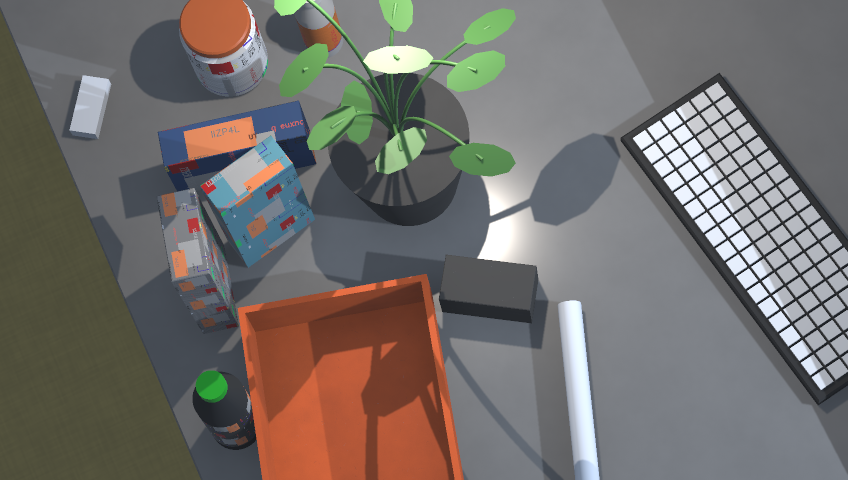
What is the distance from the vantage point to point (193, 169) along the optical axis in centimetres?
270.8

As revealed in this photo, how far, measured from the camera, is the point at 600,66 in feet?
9.105

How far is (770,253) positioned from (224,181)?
1.908ft

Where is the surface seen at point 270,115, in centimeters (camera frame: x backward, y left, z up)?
(-269.2, 16.3, 13.2)

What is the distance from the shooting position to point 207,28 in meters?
2.696

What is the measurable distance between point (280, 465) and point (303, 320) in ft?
0.515

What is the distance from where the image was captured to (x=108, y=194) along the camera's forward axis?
9.115ft

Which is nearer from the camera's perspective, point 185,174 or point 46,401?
point 185,174

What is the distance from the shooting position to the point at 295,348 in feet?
8.867

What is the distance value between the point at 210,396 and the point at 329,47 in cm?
46.1

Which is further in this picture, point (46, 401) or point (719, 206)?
point (46, 401)

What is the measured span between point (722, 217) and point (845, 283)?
0.147 meters

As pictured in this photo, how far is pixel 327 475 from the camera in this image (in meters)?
2.657

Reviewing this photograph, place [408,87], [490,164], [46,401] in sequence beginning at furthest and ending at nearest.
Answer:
1. [46,401]
2. [408,87]
3. [490,164]

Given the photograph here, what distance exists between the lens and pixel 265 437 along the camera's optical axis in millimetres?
2624

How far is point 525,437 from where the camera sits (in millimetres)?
2655

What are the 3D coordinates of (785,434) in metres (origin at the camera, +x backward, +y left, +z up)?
(-2.632, -0.374, -0.201)
